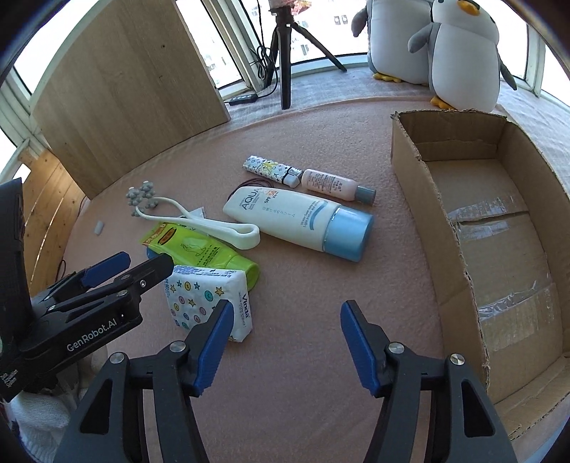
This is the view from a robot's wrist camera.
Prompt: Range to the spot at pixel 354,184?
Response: roughly 0.188 meters

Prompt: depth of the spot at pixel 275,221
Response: roughly 0.184 meters

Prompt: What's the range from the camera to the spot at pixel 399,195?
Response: roughly 0.188 meters

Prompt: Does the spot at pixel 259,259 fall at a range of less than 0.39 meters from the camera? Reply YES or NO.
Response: YES

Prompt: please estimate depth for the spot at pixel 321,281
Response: roughly 0.176 meters

